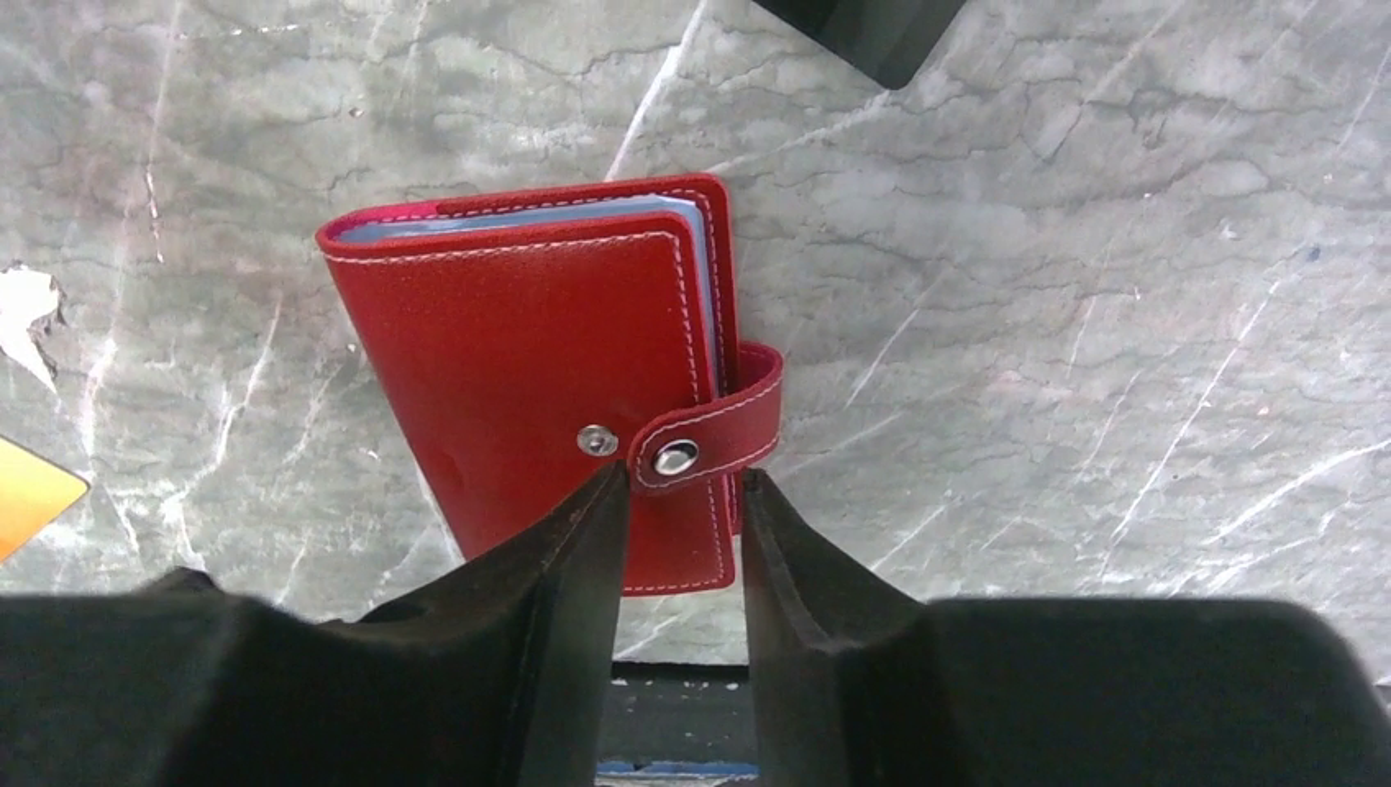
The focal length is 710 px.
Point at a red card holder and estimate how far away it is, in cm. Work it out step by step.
Position in the image: (525, 377)
Edge pixels: (394, 413), (781, 373)
Size in pixels = sqrt((781 - 394)^2 + (413 - 373)^2) = 389 px
Real size: about 8.5 cm
Distance = focal length * real size / size in pixels = 710 * 8.5 / 389 = 15.5 cm
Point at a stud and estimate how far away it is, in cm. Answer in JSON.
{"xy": [597, 440], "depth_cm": 15.7}
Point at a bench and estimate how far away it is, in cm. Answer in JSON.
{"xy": [1067, 330], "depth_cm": 17.2}
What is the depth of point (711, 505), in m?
0.168
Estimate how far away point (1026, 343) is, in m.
0.173
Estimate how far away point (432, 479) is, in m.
0.169
